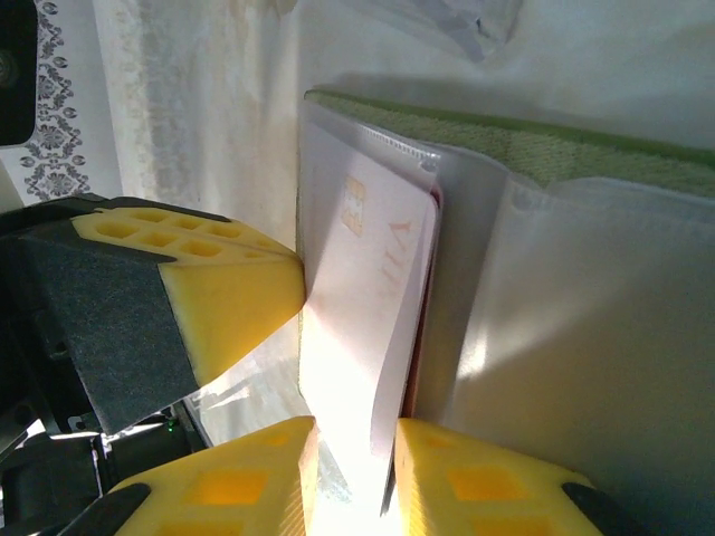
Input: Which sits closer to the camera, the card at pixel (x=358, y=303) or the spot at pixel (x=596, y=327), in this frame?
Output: the spot at pixel (x=596, y=327)
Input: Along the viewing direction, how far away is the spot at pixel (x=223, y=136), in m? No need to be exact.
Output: 0.19 m
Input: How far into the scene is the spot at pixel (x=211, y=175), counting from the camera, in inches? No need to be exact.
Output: 9 in
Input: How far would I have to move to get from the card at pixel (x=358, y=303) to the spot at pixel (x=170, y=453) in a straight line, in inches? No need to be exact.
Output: 14 in
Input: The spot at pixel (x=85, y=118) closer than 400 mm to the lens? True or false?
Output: false
